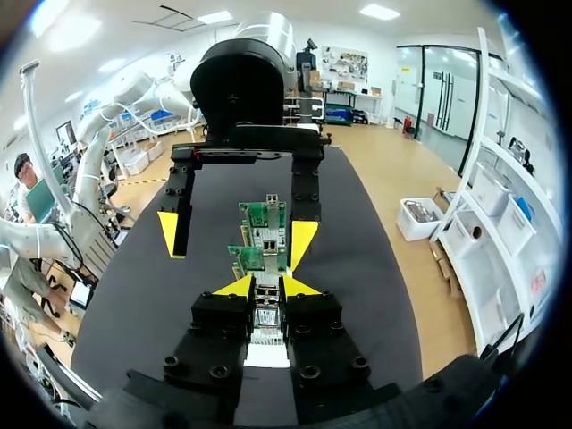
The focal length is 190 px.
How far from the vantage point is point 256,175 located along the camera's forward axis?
598mm

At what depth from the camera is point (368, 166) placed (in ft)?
7.037

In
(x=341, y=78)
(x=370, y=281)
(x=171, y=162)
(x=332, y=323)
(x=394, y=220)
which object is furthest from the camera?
(x=341, y=78)

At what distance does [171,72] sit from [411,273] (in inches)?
208.84

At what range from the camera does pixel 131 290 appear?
292mm

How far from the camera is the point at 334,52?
2817 mm

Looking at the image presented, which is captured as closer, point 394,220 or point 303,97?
point 394,220

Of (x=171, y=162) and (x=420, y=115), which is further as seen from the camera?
(x=420, y=115)

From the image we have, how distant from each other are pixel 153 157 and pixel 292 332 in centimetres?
368.1

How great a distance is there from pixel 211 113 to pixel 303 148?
0.274ft

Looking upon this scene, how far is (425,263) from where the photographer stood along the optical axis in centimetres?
105.3

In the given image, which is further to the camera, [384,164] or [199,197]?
[384,164]

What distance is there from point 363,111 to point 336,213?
4.313m

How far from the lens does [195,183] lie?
0.594 meters

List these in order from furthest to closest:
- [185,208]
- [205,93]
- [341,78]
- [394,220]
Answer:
[341,78], [394,220], [185,208], [205,93]

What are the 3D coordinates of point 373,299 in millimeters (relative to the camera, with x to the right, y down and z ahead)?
(166, 154, 266)

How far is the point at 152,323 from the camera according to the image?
245mm

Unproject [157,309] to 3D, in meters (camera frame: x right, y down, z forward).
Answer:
(-0.222, 0.188, 0.268)

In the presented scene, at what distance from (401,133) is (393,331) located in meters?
4.427

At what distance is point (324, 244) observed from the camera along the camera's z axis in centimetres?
37.5

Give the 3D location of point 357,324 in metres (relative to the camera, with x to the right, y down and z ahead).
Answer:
(0.129, 0.182, 0.238)

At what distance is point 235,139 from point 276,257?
0.403 ft

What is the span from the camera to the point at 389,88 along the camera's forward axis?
3.162m
